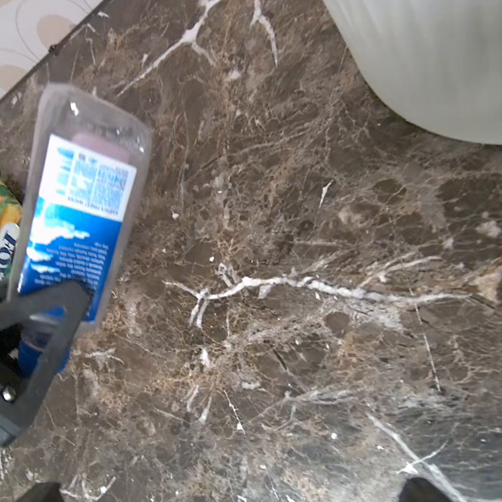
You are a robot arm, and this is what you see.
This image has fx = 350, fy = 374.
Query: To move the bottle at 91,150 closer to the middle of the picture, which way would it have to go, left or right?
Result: right
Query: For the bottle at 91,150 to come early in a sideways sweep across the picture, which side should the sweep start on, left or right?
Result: left
